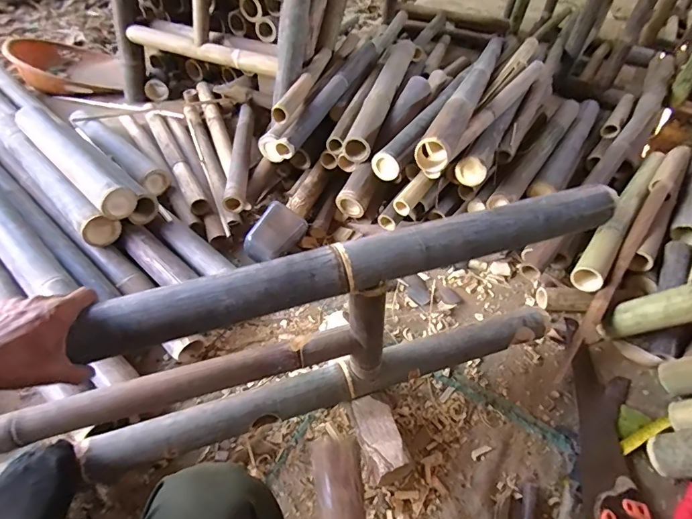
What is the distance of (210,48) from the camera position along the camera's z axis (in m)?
1.332

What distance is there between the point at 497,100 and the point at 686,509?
0.962 meters

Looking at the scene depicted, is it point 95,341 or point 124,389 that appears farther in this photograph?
point 124,389

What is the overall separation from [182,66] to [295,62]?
618 mm

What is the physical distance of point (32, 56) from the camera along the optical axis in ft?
5.204

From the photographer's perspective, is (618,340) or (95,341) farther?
(618,340)

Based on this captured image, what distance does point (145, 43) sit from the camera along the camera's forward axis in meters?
1.415

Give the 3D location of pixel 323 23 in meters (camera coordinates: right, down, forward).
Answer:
(-0.076, -0.799, 1.398)

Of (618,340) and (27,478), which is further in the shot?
(618,340)

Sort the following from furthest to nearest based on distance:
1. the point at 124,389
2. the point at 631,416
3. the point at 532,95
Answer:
the point at 532,95
the point at 631,416
the point at 124,389

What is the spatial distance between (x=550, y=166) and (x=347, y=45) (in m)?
0.859

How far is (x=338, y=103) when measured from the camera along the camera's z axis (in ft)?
4.064

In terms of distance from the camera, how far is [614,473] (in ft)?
2.465

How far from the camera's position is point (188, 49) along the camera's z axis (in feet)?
4.397

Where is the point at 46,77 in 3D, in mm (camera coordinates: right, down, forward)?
(-1079, -656, 1486)

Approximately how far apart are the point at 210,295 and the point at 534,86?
1221mm

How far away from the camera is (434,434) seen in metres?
0.774

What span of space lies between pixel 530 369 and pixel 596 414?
143 millimetres

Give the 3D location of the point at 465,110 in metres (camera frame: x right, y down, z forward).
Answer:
(0.265, -0.331, 0.919)

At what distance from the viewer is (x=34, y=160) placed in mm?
1039

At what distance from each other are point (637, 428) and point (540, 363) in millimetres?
197

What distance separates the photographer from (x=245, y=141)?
129.5 centimetres

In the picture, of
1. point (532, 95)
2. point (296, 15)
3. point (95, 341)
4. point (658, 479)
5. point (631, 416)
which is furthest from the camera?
point (532, 95)
